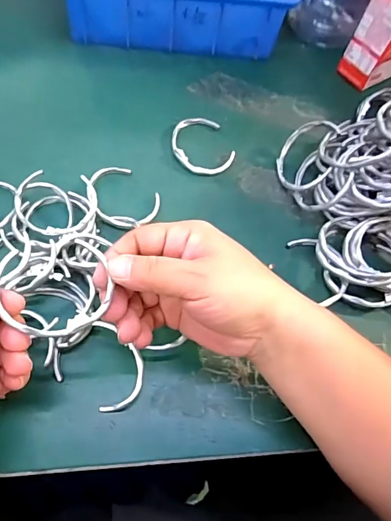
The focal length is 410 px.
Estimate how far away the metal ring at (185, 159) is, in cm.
39.0
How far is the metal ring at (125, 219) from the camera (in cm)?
35.5
